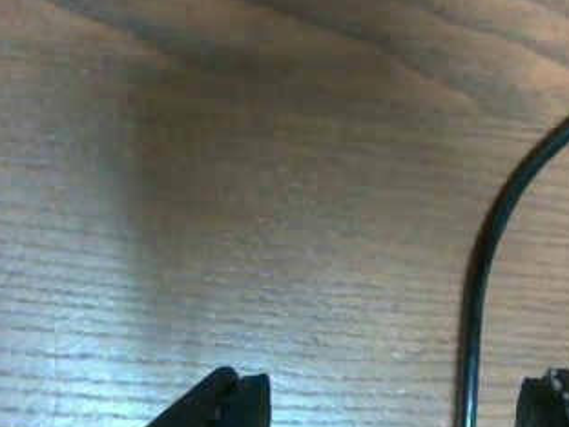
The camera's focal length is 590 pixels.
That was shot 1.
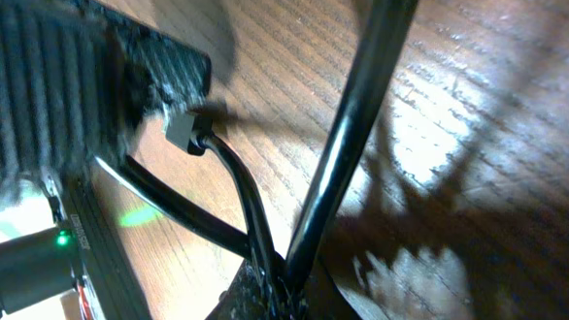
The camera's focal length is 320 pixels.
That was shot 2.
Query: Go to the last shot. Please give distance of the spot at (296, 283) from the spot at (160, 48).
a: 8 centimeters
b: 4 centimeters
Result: a
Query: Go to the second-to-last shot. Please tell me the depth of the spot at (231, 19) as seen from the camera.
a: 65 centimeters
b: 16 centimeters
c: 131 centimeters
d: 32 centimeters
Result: b
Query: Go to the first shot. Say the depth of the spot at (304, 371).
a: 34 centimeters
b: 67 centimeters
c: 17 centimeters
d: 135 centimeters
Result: c
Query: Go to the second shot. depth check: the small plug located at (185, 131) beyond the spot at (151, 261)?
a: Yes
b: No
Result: b
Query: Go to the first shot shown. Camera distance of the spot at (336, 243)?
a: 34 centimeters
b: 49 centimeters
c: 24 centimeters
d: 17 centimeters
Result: d
